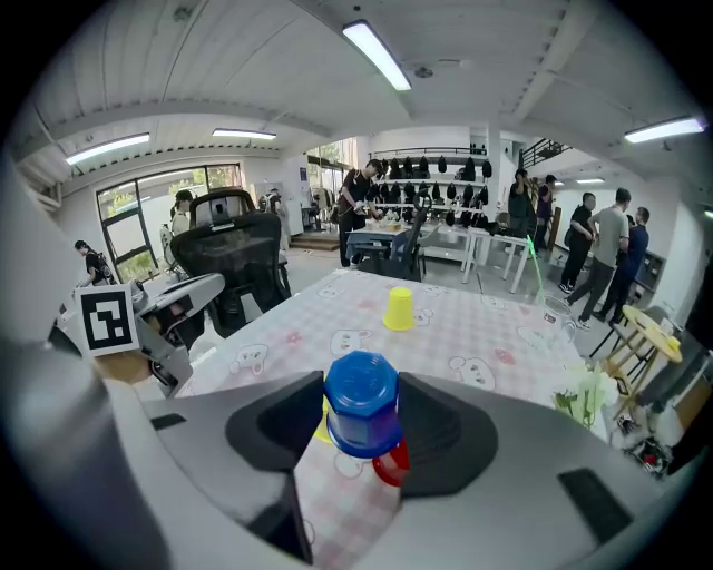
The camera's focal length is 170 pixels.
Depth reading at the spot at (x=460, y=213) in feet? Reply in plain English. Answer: Roughly 7.9 ft.
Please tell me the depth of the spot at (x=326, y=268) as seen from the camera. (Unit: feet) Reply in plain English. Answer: Roughly 10.1 ft from the viewpoint.
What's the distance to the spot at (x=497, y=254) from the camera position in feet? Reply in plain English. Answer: The spot at (x=497, y=254) sits about 9.1 ft away.
